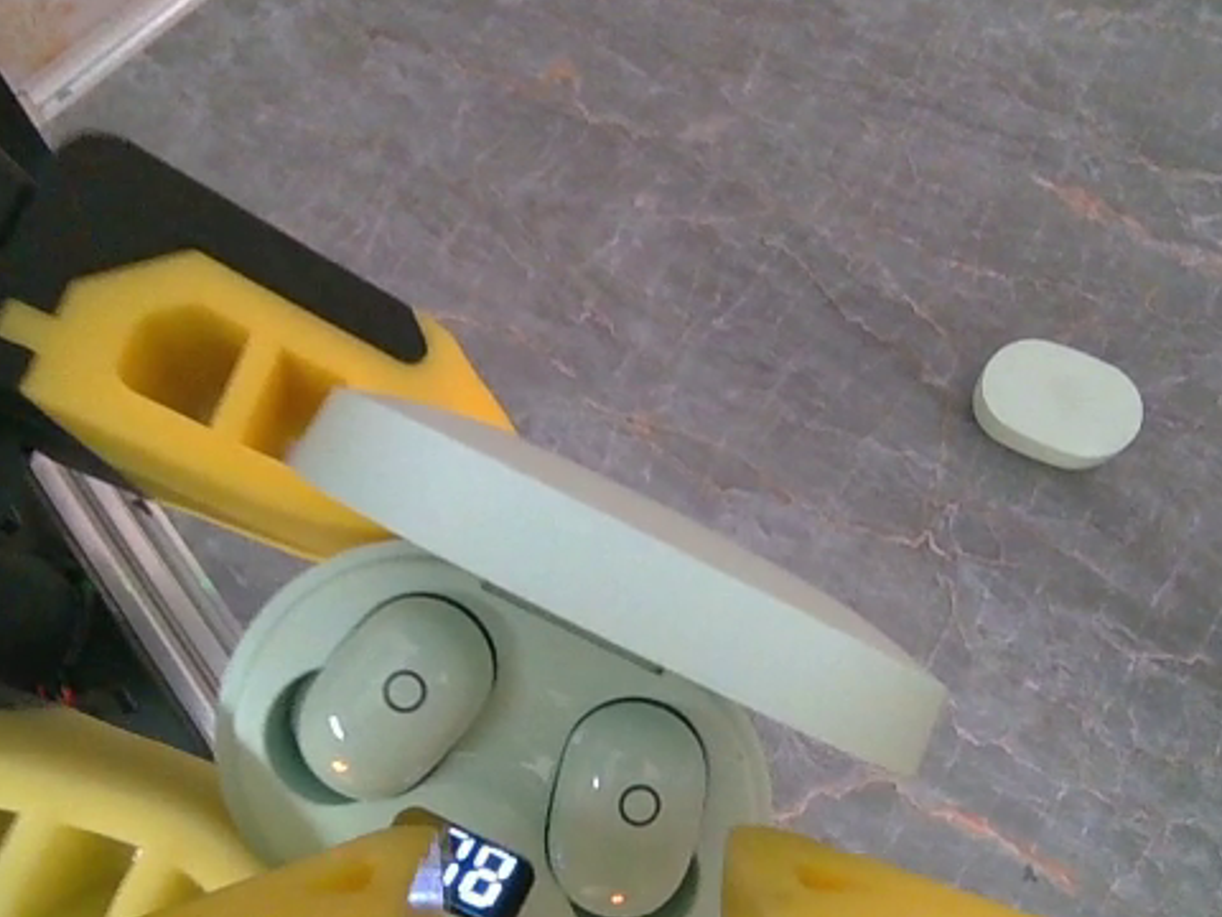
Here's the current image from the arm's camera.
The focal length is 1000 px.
Question: Moving the charging case at [607, 602] toward the earbud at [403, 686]: is that a move to the left or to the right in this view?
Answer: left

Question: Is the earbud under 3cm across? Reply YES or NO.
Answer: YES

